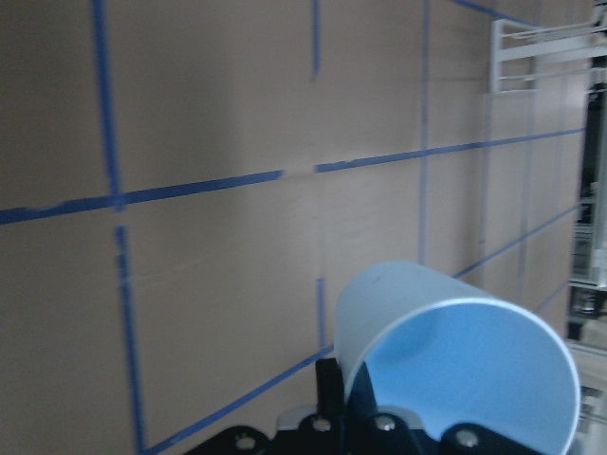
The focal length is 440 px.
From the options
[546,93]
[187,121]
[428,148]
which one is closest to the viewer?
[187,121]

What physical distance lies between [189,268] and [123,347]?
83 millimetres

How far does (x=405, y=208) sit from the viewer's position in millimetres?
591

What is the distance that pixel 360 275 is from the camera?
0.658ft

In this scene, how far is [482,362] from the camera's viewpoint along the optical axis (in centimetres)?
17.2

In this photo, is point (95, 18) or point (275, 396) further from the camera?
point (275, 396)

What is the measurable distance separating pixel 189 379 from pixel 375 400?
1.047ft

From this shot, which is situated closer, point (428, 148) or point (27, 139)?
point (27, 139)

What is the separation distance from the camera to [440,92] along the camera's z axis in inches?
24.01

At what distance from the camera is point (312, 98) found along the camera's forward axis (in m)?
0.463

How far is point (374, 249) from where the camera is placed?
55.9cm

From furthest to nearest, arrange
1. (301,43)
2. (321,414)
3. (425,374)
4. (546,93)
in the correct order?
(546,93) → (301,43) → (425,374) → (321,414)

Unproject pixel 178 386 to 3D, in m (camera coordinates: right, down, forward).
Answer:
(-0.116, 0.143, 0.400)

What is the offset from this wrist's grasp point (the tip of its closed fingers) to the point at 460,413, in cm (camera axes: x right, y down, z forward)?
(4.7, 1.4, 0.9)

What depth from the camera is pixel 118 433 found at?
36.8 cm

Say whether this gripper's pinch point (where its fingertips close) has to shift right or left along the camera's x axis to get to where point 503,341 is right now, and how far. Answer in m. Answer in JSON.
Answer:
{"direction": "right", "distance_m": 0.061}

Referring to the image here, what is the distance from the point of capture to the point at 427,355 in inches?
7.90

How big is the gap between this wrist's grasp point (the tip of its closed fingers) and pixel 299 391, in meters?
0.362

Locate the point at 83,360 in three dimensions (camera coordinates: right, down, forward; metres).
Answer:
(-0.174, 0.103, 0.344)

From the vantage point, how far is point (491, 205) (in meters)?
0.745

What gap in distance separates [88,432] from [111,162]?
217 mm

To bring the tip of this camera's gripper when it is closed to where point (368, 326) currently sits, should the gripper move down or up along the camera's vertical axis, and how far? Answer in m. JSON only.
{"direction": "up", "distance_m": 0.026}

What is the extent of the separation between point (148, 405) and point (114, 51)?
0.959 ft

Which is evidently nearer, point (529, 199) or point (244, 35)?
point (244, 35)

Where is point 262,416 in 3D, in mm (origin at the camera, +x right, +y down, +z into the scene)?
(-47, 199, 466)

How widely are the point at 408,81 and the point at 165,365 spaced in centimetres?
43.7

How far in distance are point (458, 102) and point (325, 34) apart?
27.1 cm
